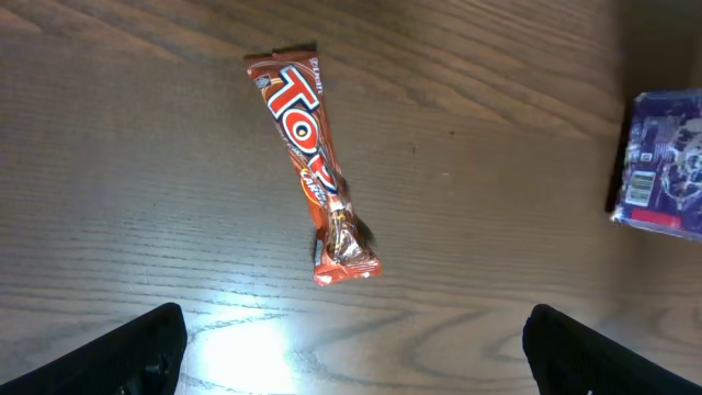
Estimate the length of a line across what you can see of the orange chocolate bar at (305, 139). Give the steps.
Real size ≈ 17.5 cm
Edge pixels: (278, 49), (346, 278)
Size in the image = √((346 − 278)² + (278 − 49)²) = 239 px
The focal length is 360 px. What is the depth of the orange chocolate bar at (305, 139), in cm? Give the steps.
Distance from the camera = focal length × real size / size in the image = 360 × 17.5 / 239 = 26.4 cm
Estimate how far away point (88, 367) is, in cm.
6.3
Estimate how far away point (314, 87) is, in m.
0.24
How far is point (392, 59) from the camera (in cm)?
27.7
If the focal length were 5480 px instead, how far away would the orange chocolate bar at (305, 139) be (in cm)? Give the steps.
Distance from the camera = focal length × real size / size in the image = 5480 × 17.5 / 239 = 401.3 cm
